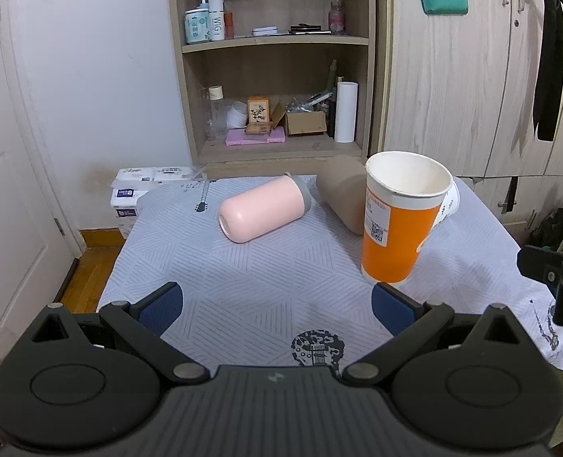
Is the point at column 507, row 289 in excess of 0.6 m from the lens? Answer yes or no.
no
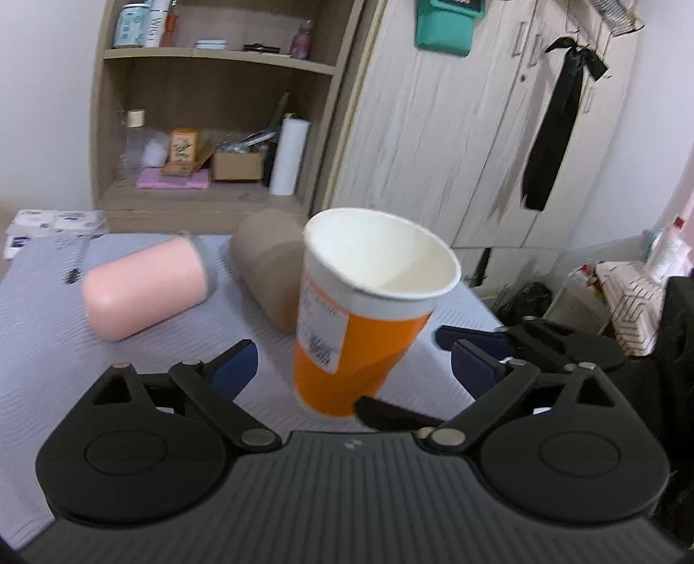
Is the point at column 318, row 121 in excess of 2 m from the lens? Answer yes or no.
no
